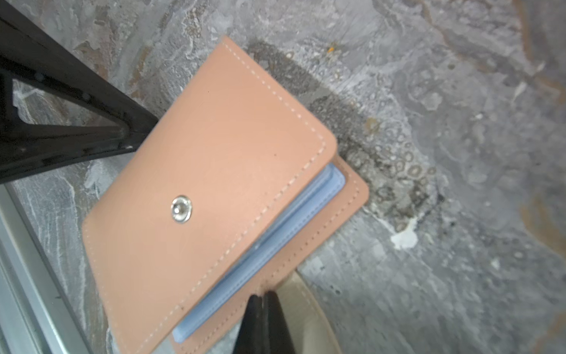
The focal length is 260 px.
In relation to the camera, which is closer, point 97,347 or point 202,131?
point 202,131

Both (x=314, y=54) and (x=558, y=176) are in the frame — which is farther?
(x=314, y=54)

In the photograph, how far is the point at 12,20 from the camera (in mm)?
83

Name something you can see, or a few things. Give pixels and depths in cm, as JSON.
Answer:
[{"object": "desk", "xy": [486, 214], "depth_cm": 8.9}, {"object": "card holder", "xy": [211, 193], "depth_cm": 8.6}]

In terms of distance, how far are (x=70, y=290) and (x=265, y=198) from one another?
0.456ft

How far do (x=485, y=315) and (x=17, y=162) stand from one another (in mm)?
174

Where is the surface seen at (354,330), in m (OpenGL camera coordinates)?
(0.025, -0.050, -0.097)

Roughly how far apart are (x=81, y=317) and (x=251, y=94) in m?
0.147

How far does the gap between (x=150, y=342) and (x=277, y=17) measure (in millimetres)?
131

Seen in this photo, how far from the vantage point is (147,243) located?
9.5 cm

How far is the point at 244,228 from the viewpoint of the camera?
0.079 m

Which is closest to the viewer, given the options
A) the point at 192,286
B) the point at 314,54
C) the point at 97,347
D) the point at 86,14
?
the point at 192,286

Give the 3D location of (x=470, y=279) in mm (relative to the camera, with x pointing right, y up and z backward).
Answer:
(59, -30, -89)

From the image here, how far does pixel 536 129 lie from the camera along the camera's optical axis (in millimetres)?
87

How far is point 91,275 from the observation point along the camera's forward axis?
13.3 cm

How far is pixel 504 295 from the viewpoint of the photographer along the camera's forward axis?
0.285 ft

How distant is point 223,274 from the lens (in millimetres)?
81

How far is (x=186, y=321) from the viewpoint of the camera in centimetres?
10.3
